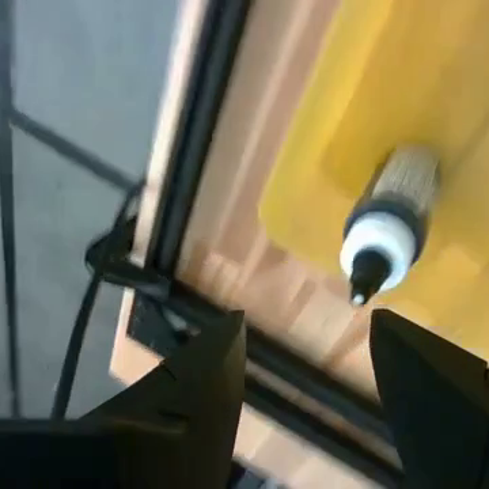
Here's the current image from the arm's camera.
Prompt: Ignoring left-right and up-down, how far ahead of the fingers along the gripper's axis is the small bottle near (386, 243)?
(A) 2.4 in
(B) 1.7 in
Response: A

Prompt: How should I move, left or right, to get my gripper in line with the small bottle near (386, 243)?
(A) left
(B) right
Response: B

